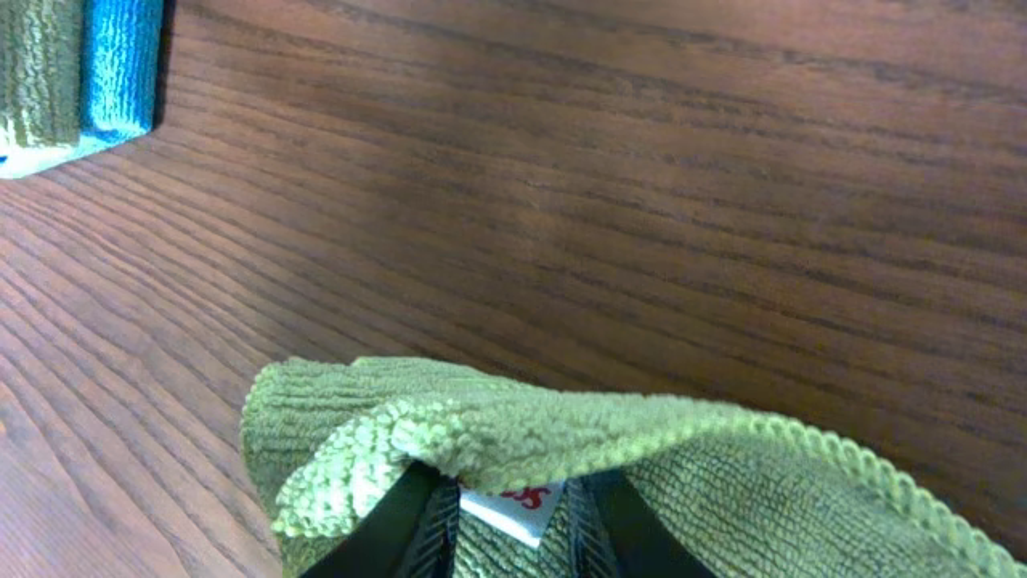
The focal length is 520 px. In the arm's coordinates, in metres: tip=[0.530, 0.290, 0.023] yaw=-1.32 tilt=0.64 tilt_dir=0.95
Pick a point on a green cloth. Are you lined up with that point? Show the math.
Green cloth: pixel (779, 500)
Where the gripper would land, going straight down: (507, 477)
Error right in the picture: about 0.045 m
Error up in the picture: about -0.004 m
Picture right, in the arm's axes = (cos(yaw), sin(yaw)) = (cos(-1.32), sin(-1.32)) = (0.248, -0.969)
Picture up, in the arm's axes = (-sin(yaw), cos(yaw)) = (0.969, 0.248)
Move = error right * picture right + error up * picture up = 0.045 * (0.248, -0.969) + (-0.004) * (0.969, 0.248) = (0.007, -0.045) m
Target = tip + move = (0.530, 0.290) + (0.007, -0.045) = (0.537, 0.245) m
Length of the move = sqrt(0.007^2 + (-0.045)^2) = 0.046 m
Lined up (within 0.02 m)? 0.046 >= 0.02, so no
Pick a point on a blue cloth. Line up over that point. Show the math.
Blue cloth: pixel (122, 50)
Where the gripper would land, going straight down: (507, 477)
Error right in the picture: about -0.156 m
Error up in the picture: about 0.118 m
Picture right, in the arm's axes = (cos(yaw), sin(yaw)) = (cos(-1.32), sin(-1.32)) = (0.248, -0.969)
Picture up, in the arm's axes = (-sin(yaw), cos(yaw)) = (0.969, 0.248)
Move = error right * picture right + error up * picture up = -0.156 * (0.248, -0.969) + 0.118 * (0.969, 0.248) = (0.076, 0.180) m
Target = tip + move = (0.530, 0.290) + (0.076, 0.180) = (0.606, 0.470) m
Length of the move = sqrt(0.076^2 + 0.180^2) = 0.195 m
Lined up already (within 0.02 m)? 0.195 >= 0.02, so no
